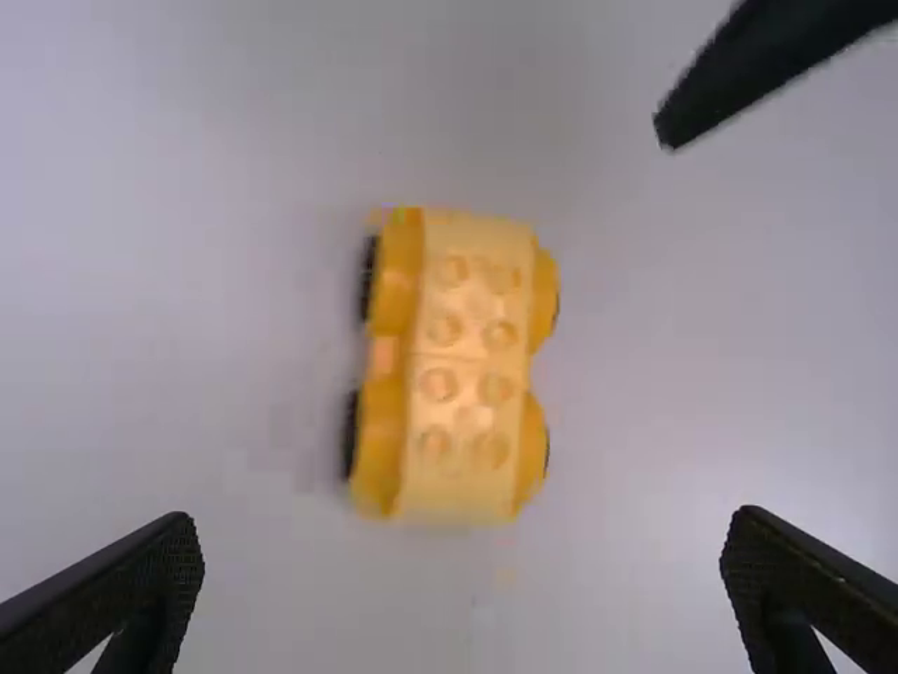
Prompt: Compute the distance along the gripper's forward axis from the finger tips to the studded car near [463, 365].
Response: Approx. 5.9 cm.

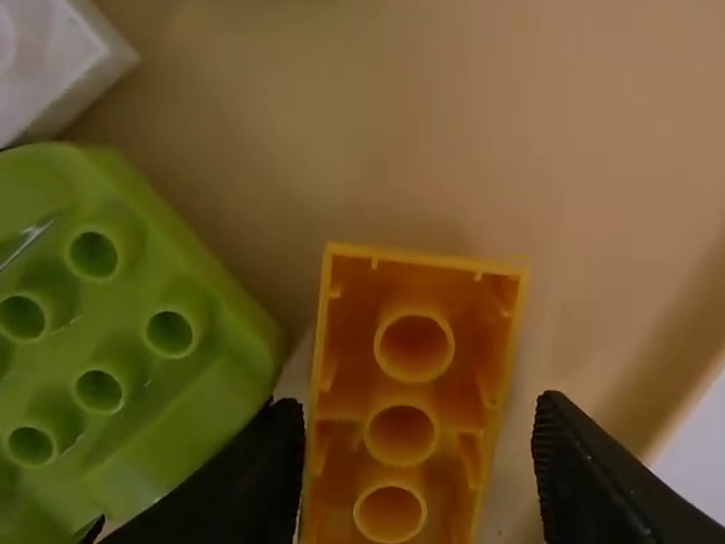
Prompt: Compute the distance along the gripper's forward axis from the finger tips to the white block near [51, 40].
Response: Approx. 1.2 cm.

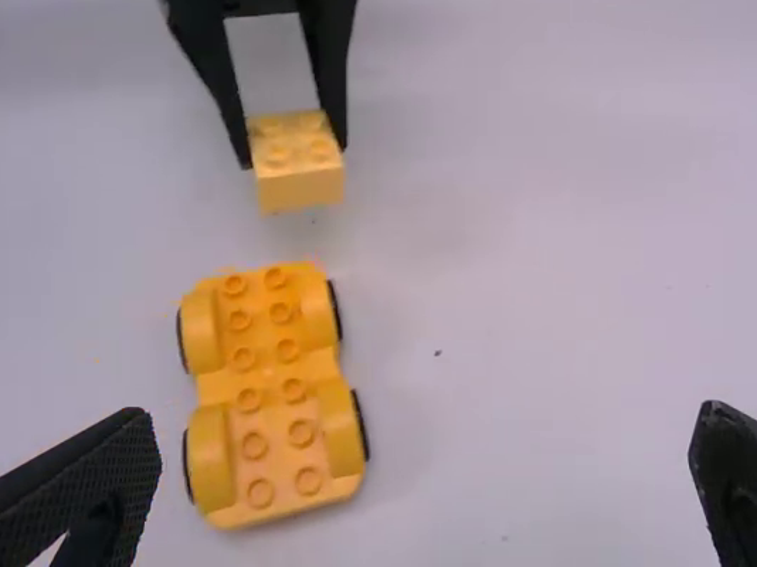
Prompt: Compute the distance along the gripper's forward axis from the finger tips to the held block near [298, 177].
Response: Approx. 11.5 cm.

